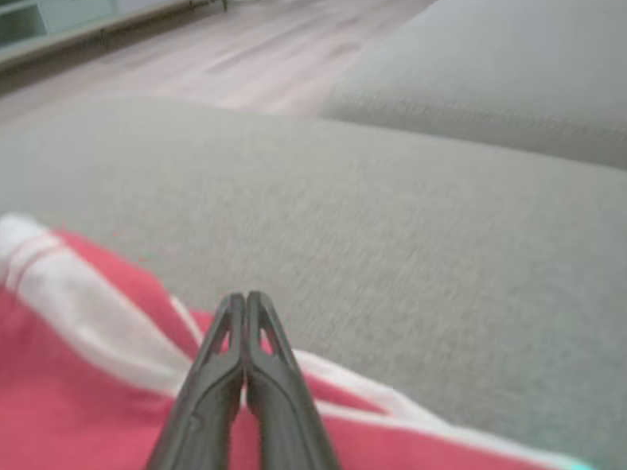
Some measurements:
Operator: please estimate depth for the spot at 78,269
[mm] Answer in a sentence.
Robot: The distance from the camera to the spot at 78,269 is 99 mm.
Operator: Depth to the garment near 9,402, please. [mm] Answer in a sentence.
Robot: The garment near 9,402 appears at a camera distance of 88 mm.
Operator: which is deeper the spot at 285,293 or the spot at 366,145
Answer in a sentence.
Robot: Checking the spot at 285,293 against the spot at 366,145, the farther from the camera turns out to be the spot at 366,145.
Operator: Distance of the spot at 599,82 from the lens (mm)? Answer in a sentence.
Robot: The z-distance from the camera to the spot at 599,82 is 453 mm.
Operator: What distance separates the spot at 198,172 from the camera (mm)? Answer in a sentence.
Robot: The distance between the lens and the spot at 198,172 is 266 mm.
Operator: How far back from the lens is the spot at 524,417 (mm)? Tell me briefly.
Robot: The depth of the spot at 524,417 is 129 mm.
